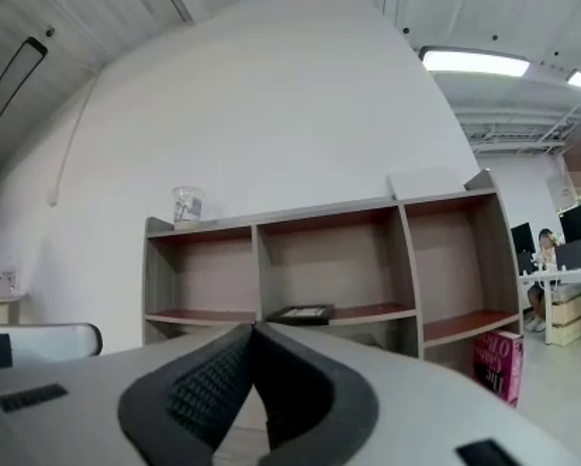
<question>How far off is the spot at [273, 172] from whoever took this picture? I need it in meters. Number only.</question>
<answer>0.618</answer>
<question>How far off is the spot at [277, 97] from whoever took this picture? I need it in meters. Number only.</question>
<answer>0.679</answer>
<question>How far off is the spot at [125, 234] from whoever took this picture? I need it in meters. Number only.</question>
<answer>0.651</answer>
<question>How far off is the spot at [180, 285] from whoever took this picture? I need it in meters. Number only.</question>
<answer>0.576</answer>
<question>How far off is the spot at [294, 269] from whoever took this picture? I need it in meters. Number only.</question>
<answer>0.554</answer>
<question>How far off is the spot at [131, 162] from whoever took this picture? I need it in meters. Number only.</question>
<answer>0.723</answer>
